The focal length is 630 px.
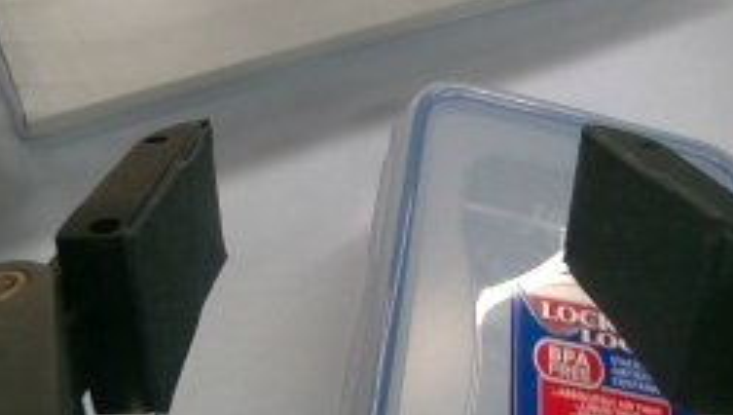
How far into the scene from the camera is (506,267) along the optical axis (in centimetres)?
17.8

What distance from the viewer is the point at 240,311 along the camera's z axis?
0.230m

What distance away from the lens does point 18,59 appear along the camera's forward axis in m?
0.253

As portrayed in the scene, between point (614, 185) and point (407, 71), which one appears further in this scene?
point (407, 71)

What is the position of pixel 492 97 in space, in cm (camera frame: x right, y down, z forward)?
(4.2, -3.7, 21.2)

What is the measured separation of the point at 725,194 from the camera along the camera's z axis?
0.280ft

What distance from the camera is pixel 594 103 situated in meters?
0.323

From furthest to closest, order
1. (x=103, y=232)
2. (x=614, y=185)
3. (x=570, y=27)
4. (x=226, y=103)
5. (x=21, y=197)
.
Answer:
(x=570, y=27) > (x=226, y=103) > (x=21, y=197) > (x=614, y=185) > (x=103, y=232)

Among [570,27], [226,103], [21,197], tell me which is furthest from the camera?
[570,27]

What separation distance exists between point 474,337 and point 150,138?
10.0 cm

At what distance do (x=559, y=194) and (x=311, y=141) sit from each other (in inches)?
4.61

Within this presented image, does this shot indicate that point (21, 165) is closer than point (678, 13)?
Yes

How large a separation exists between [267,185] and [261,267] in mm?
37

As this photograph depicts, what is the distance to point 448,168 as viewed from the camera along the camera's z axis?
0.194 metres

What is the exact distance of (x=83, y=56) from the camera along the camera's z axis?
0.259 meters

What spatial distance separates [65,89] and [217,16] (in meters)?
0.075

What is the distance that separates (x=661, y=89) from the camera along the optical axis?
0.338 meters

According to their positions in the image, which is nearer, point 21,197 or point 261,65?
point 21,197

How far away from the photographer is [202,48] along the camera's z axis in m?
0.273

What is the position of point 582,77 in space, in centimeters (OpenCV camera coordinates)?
(11.3, -6.8, 33.1)

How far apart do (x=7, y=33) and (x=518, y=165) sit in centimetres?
21.7

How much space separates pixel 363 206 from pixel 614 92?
0.518ft

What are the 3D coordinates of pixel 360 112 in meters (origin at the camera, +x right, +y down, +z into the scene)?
(-0.003, -0.044, 0.289)
